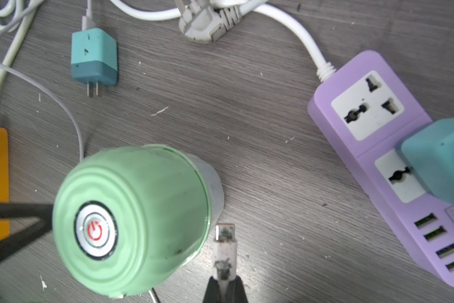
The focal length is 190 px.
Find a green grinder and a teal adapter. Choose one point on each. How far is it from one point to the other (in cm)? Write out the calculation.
Green grinder: at (141, 199), depth: about 9.1 cm
Teal adapter: at (429, 153), depth: about 9.7 cm
Gap across the image: about 14.3 cm
Depth gap = 9.7 - 9.1 = 0.6 cm
Distance = sqrt(gap across the image^2 + depth gap^2) = sqrt(14.3^2 + 0.6^2) = 14.3 cm
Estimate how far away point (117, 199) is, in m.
0.091
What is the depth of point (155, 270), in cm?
9.5
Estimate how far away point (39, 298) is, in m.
0.284
